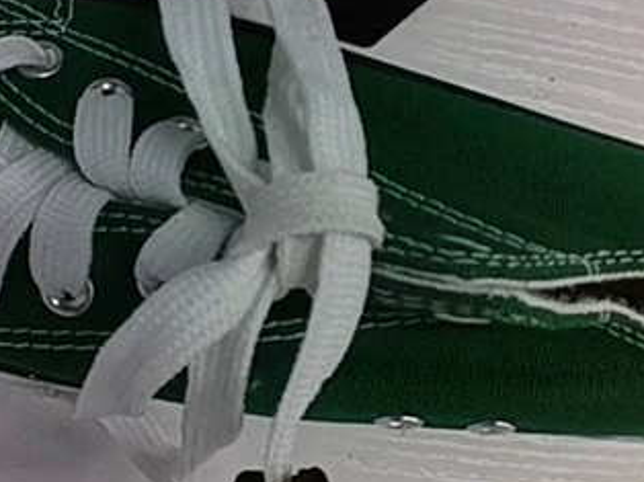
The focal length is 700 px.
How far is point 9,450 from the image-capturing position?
0.504 ft

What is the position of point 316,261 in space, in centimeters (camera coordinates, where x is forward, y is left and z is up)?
(9.4, 0.1, -0.3)

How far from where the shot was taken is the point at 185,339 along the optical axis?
0.289ft

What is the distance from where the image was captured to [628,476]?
16.9cm

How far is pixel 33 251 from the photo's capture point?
0.362 feet

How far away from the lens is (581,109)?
0.175 m

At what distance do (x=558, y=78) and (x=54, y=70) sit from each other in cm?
12.6

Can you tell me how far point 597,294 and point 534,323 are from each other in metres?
0.012

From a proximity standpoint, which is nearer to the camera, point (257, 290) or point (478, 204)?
point (257, 290)

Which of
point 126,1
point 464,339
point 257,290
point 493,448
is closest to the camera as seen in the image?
point 257,290

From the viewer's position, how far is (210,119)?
0.101 m

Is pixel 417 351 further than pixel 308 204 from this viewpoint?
Yes

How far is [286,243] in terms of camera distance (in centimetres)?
9.2

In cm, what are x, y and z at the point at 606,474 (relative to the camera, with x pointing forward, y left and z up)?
(16.8, -7.4, -6.3)

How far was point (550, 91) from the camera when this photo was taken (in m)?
0.175

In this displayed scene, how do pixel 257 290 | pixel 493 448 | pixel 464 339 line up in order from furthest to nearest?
pixel 493 448
pixel 464 339
pixel 257 290

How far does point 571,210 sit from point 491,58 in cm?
6.4

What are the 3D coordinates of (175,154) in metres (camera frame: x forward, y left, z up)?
(0.109, 0.023, 0.014)

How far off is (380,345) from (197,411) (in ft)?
0.112

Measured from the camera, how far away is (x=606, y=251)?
0.119m

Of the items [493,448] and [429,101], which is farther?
[493,448]
